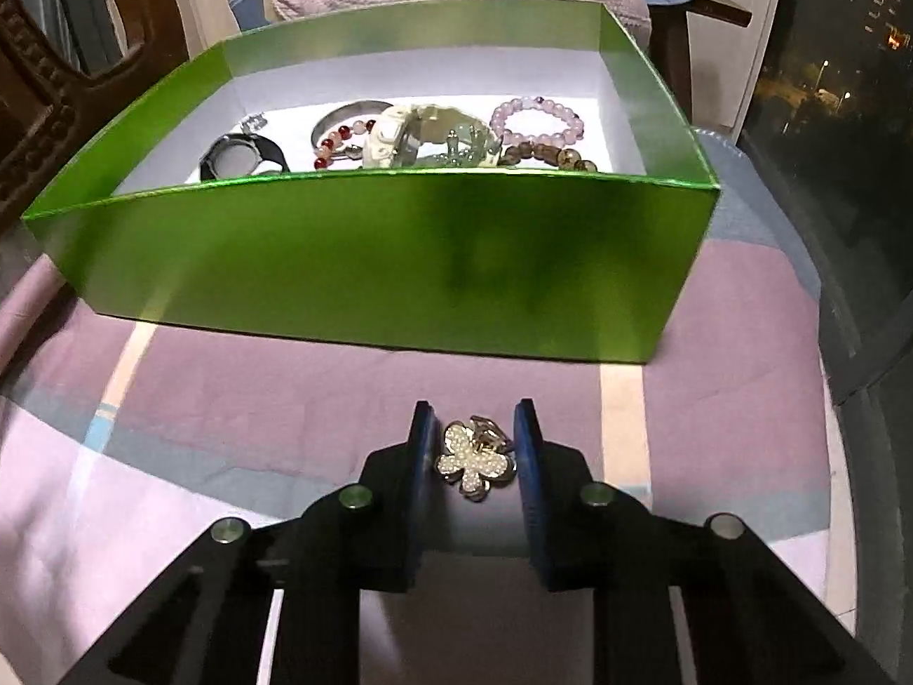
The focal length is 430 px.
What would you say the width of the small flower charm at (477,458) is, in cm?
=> 2.1 cm
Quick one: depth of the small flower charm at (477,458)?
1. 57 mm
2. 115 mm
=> 2.
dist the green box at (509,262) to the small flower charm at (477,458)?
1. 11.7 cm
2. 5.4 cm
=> 2.
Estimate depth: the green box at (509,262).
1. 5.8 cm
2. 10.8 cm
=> 2.
